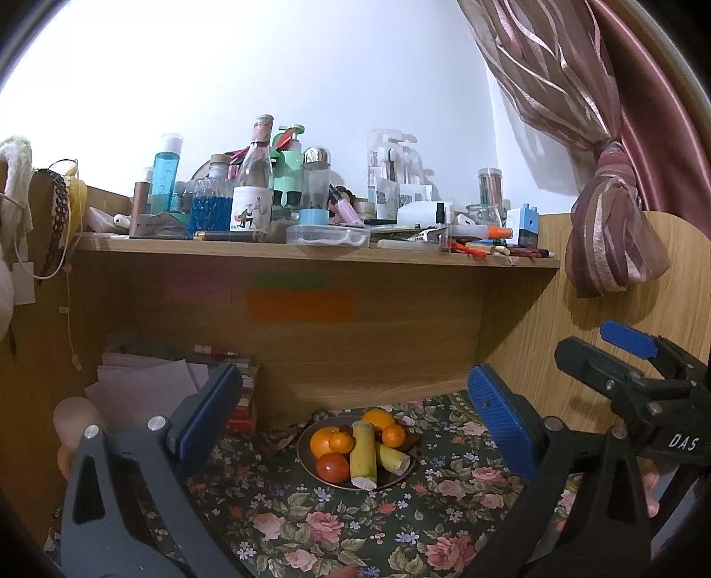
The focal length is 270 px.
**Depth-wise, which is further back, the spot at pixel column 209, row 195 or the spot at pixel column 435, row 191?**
spot at pixel column 435, row 191

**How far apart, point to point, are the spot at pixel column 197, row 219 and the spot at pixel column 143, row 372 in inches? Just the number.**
9.9

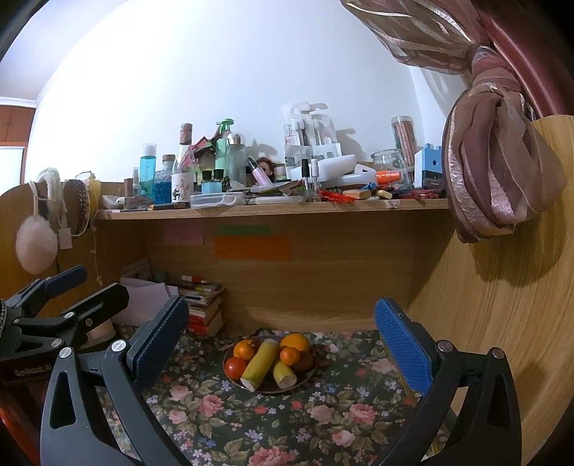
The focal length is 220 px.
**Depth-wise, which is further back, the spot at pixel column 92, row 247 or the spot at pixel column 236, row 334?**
spot at pixel column 236, row 334

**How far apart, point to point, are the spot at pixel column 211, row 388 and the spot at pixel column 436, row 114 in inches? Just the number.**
29.6

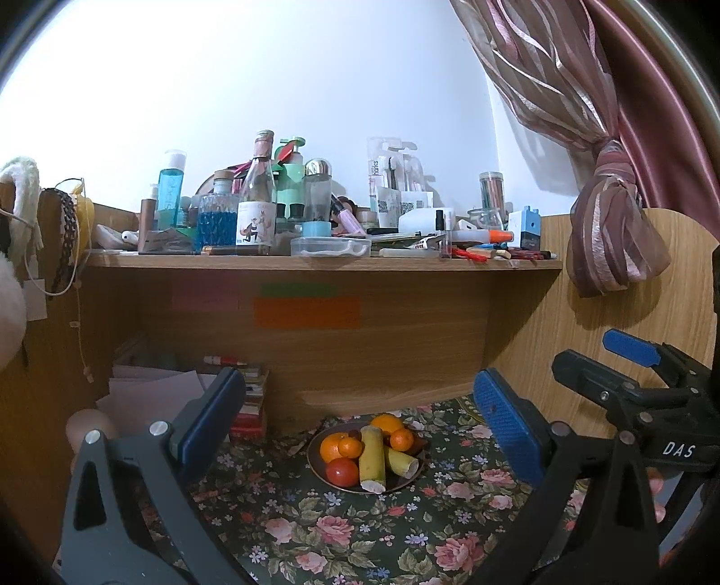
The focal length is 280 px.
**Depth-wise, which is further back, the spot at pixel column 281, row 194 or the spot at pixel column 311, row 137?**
spot at pixel column 311, row 137

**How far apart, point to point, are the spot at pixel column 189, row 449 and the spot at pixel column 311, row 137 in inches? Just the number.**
22.0

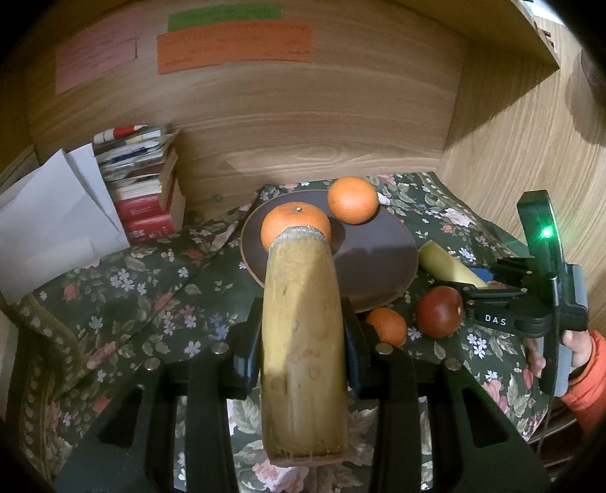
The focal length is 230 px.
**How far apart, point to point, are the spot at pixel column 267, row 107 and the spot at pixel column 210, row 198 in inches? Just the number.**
6.4

